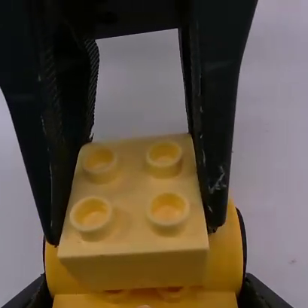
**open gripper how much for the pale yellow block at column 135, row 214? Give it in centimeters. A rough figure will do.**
3 cm

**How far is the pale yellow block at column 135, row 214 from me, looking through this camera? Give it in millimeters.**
67 mm

